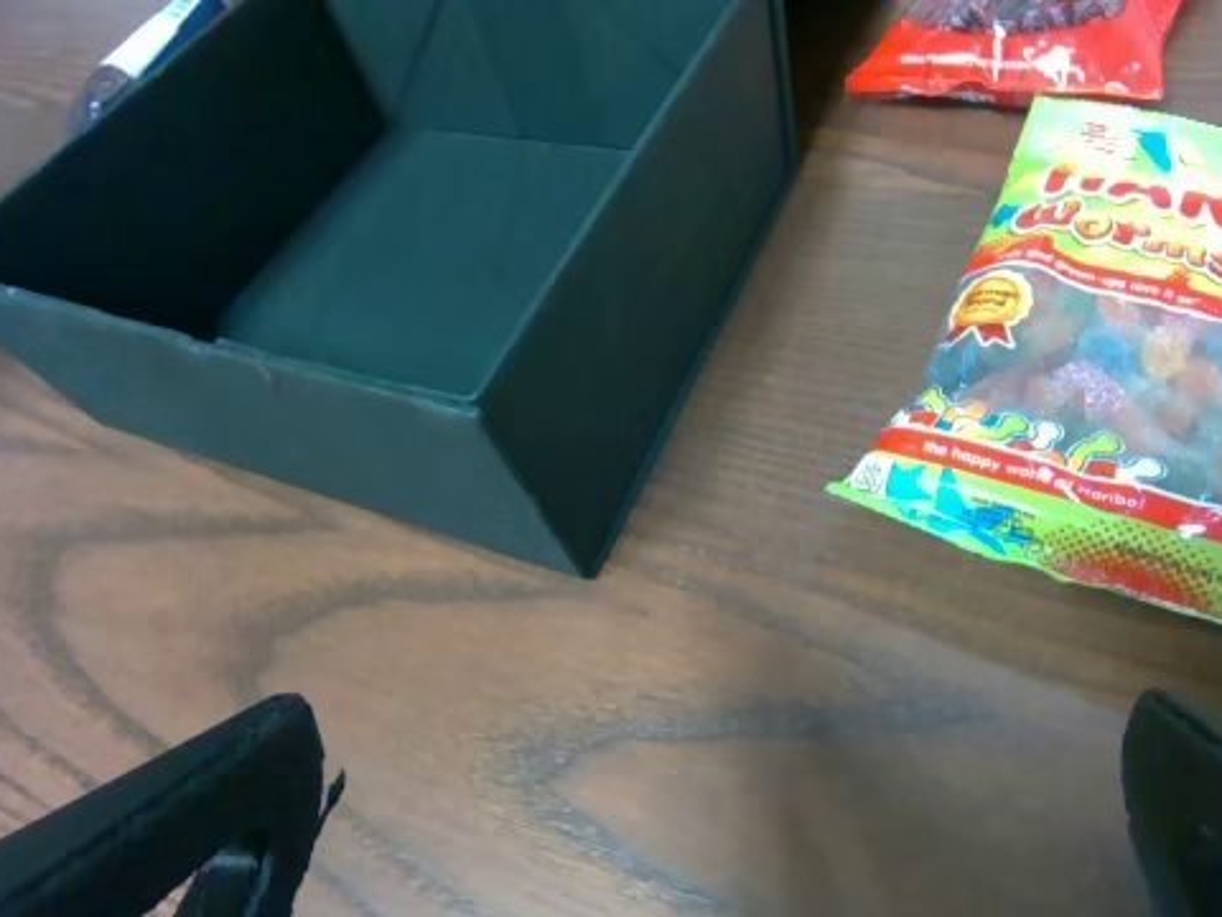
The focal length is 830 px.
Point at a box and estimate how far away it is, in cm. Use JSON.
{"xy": [365, 271], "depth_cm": 32.2}
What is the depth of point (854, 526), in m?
0.23
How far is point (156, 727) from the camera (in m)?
0.23
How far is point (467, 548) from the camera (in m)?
0.24
